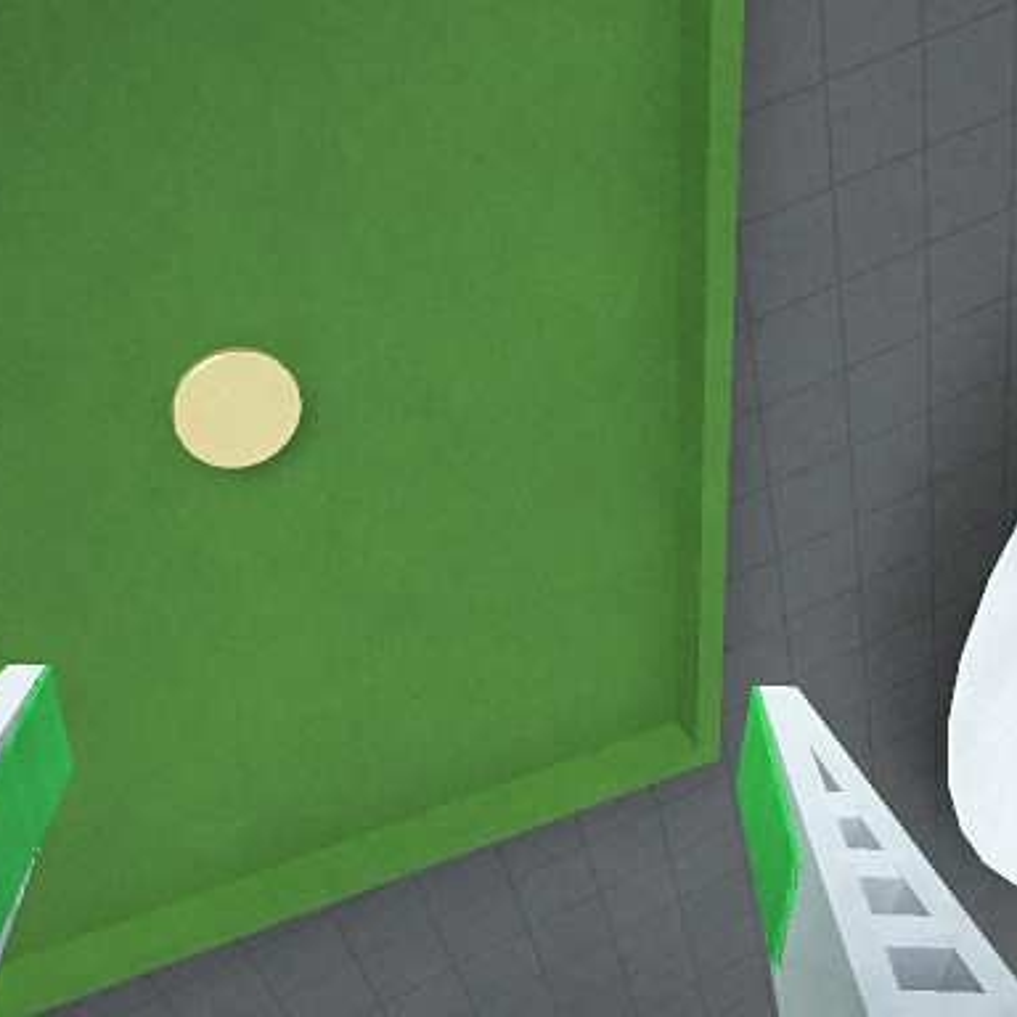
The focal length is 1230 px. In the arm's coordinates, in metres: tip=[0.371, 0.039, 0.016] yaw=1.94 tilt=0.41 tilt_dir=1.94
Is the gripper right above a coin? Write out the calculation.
Coin: at (237, 409)
Going straight down, the gripper lands at: (258, 441)
Error right in the picture ≈ -0.003 m
Error up in the picture ≈ 0.006 m
Picture right, in the arm's axes = (cos(yaw), sin(yaw)) = (cos(1.94), sin(1.94)) = (-0.361, 0.933)
Picture up, in the arm's axes = (-sin(yaw), cos(yaw)) = (-0.933, -0.361)
Move = error right × picture right + error up × picture up = -0.003 × (-0.361, 0.933) + 0.006 × (-0.933, -0.361) = (-0.005, -0.005) m
Goal = tip + move = (0.371, 0.039) + (-0.005, -0.005) = (0.366, 0.034) m
Distance to move = √((-0.005)² + (-0.005)²) = 0.007 m
Lined up (within 0.02 m)? 0.007 < 0.02, so yes
